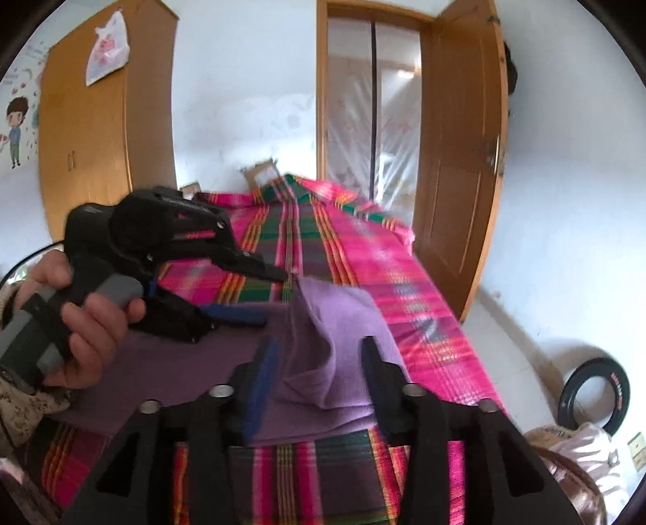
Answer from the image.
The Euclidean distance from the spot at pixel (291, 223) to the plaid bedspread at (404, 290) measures 300 mm.
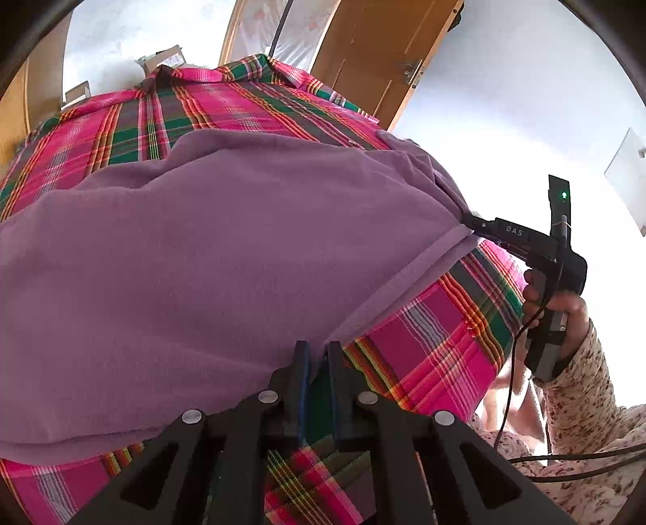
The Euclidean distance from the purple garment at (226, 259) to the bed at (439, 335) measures 159 mm.
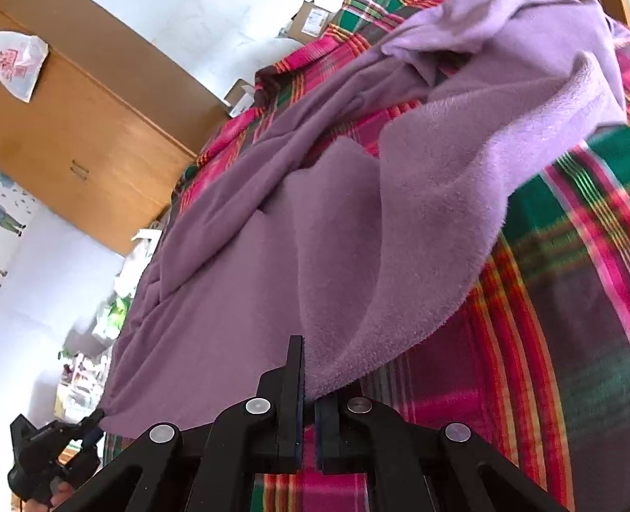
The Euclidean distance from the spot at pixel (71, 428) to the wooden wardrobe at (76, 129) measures 1164 mm.
